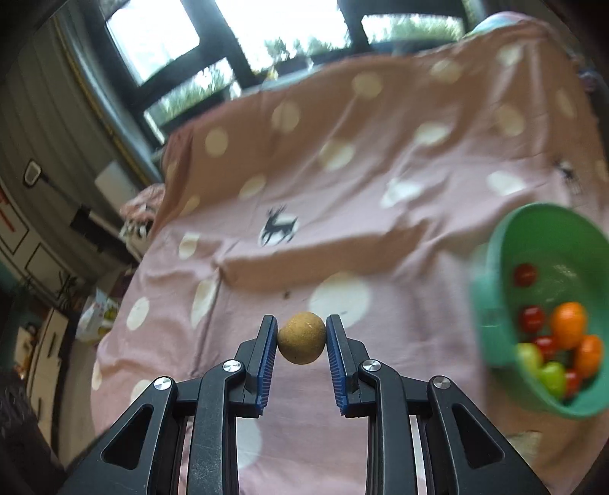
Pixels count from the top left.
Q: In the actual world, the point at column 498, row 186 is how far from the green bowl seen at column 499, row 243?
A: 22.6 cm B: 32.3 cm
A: A
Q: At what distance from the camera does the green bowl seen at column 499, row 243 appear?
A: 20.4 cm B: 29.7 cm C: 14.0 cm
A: C
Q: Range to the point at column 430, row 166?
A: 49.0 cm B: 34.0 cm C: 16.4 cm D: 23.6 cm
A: B
